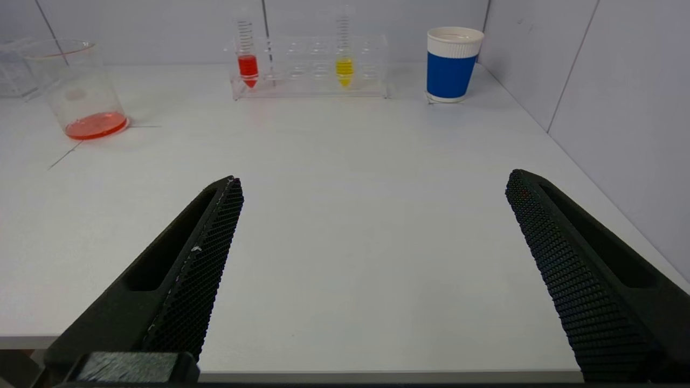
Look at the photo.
Planning a pinch grasp: is the blue paper cup narrower than the 40 millimeters finger gap?
(1) Yes (2) No
(2)
What would the blue paper cup measure tip to tip?
(1) 61 millimeters (2) 111 millimeters
(2)
